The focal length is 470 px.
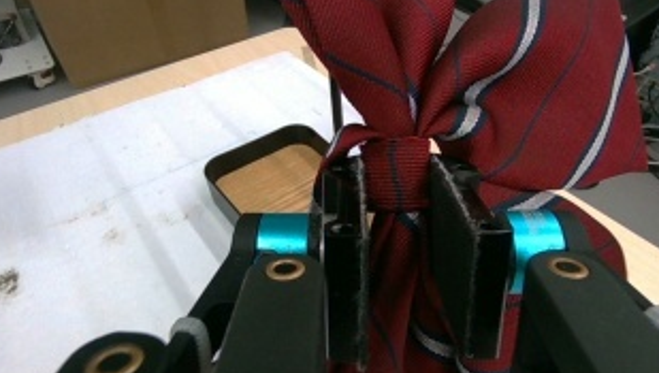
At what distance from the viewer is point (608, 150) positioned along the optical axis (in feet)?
0.342

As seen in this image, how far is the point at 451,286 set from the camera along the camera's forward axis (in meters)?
0.089

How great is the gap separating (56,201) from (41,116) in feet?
0.578

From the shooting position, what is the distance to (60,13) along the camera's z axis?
162.7 cm

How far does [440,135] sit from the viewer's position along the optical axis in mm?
107

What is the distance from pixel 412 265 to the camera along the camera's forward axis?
10.9cm

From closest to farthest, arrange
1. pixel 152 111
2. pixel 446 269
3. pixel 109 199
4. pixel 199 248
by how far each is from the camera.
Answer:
pixel 446 269 < pixel 199 248 < pixel 109 199 < pixel 152 111

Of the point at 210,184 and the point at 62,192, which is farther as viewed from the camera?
the point at 62,192

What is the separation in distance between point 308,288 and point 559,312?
3.4cm

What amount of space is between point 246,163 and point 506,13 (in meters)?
0.321

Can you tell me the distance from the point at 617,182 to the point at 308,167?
1.249 metres

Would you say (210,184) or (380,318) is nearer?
(380,318)

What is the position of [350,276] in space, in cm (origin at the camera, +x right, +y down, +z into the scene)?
(0.4, 1.5, 8.0)

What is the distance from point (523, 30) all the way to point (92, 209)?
0.376m

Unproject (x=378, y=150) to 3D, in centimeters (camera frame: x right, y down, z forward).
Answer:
(1.1, -0.8, 10.7)

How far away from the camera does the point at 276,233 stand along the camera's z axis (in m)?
0.086

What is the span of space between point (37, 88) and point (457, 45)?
205.6 centimetres

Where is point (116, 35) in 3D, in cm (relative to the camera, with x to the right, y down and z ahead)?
(-80.0, -57.0, 176.1)

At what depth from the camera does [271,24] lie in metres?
2.106

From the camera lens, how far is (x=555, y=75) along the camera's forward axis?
0.098 metres

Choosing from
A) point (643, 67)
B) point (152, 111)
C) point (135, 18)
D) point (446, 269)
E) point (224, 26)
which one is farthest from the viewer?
point (224, 26)

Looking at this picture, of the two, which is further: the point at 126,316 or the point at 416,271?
the point at 126,316

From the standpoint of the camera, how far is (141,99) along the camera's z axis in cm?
50.5
